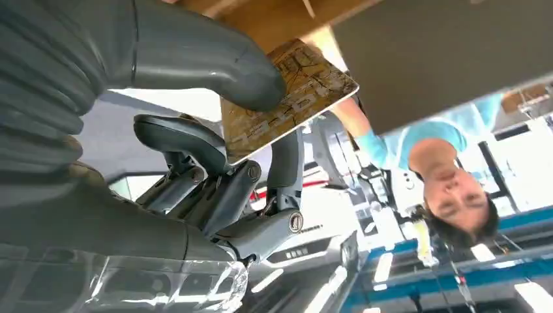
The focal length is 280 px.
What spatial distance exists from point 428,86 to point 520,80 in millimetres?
76

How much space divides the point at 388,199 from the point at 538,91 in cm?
136.3

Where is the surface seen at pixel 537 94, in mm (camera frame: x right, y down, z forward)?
(1936, -478, 2074)

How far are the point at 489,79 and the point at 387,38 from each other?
0.125 meters

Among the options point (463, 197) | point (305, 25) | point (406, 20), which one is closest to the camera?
point (305, 25)

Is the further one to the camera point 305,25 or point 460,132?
point 460,132

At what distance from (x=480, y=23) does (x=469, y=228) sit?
23.26 inches

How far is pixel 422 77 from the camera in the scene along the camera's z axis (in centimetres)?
30.2

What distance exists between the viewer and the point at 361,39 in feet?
1.194

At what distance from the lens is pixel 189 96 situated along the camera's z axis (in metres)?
0.567

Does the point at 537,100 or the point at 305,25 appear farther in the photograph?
the point at 537,100

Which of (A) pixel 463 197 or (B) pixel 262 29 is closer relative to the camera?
(B) pixel 262 29

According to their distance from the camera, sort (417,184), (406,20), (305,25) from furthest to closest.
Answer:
(417,184) > (406,20) > (305,25)

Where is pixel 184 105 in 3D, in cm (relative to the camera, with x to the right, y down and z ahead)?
(-19.8, -11.3, 60.5)

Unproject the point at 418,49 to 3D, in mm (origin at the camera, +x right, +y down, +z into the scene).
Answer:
(160, -124, 317)

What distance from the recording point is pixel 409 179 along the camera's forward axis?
2015 mm

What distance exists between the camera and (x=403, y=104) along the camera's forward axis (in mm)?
300

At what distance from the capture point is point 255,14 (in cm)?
27.1

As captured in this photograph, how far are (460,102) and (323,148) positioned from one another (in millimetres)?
3357

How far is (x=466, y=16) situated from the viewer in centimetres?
30.4

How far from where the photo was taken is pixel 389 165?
0.905 metres

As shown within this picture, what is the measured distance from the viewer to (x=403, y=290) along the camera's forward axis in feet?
12.727

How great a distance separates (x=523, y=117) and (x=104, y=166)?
390.2 cm
